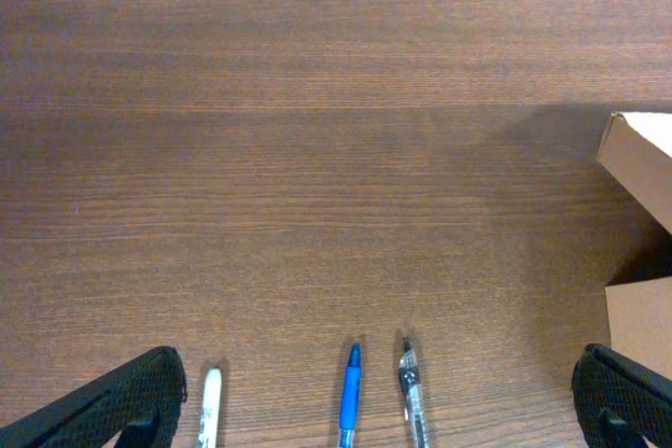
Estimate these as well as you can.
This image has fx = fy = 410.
Would you need to slide right to line up with the white marker?
Answer:
no
Report the horizontal and vertical correction that brings the gripper in line with the blue pen.
Answer:
left: 1.0 inches, down: 6.3 inches
How far in front of the tool tip does the blue pen sit along the tool axis, ignoring sideways offset?
Answer:
4.9 inches
